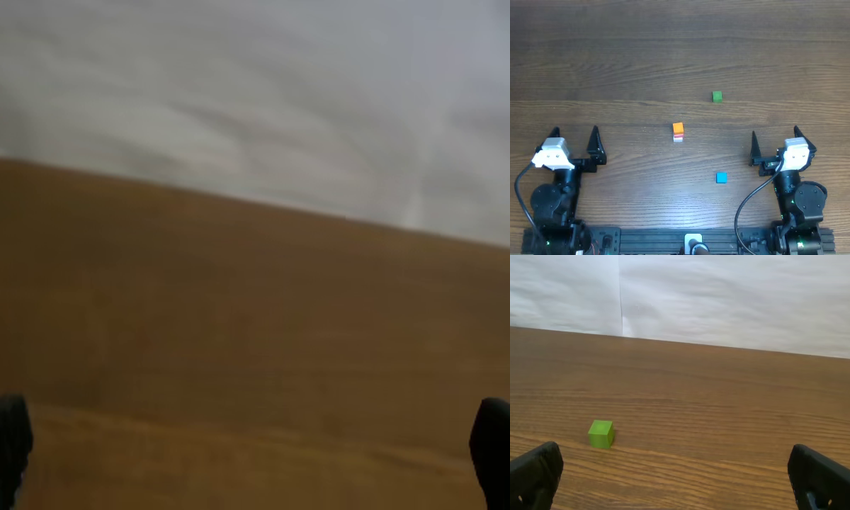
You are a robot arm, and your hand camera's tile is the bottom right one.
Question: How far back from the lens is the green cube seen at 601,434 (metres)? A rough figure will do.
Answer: 0.30 metres

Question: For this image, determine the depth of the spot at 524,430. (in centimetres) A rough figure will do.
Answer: 33 centimetres

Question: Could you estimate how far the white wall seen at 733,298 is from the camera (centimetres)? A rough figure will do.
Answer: 56 centimetres

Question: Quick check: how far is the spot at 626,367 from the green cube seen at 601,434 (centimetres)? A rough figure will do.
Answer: 23 centimetres

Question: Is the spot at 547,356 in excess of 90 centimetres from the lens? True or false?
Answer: False

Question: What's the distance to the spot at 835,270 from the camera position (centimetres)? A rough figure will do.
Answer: 51 centimetres

